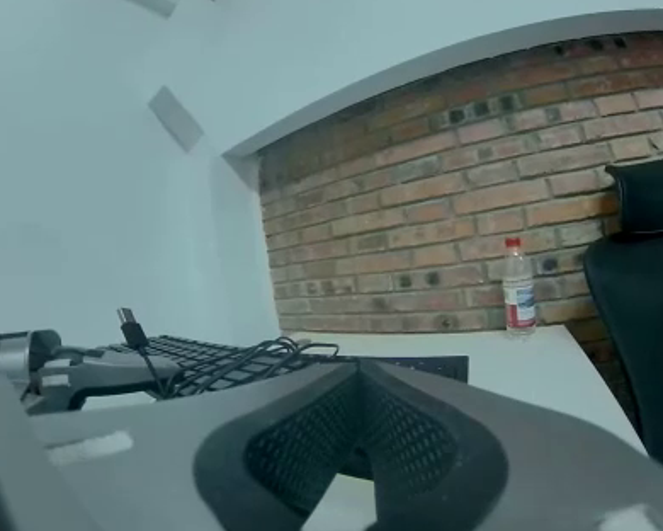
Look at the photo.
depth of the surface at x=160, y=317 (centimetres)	92.0
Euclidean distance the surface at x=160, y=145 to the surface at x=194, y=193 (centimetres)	26.6
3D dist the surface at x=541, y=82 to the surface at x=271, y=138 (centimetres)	98.6
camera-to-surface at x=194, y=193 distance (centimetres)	104.2
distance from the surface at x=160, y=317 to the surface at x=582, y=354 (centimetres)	130.3
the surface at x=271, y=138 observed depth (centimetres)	97.5
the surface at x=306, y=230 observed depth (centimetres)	102.4
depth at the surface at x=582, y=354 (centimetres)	38.9
